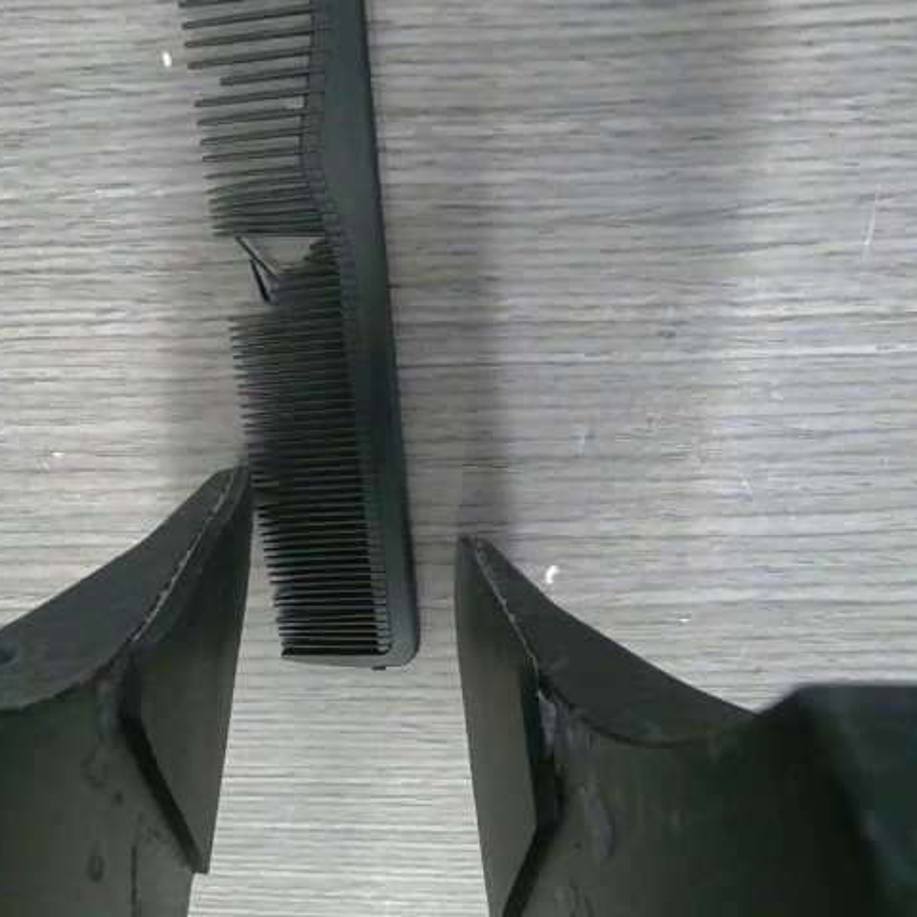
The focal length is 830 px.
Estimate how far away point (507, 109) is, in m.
0.13
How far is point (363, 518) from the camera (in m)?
0.15
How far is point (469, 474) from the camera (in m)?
0.15
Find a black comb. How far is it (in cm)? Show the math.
Position in the image: (321, 344)
Edges: (231, 338), (393, 324)
Span in pixels = √((393 - 231)² + (338 - 324)²) = 163 px
True span ≈ 2.8 cm
Distance from the camera = focal length × true span / span in pixels = 830 × 2.8 / 163 = 14.3 cm
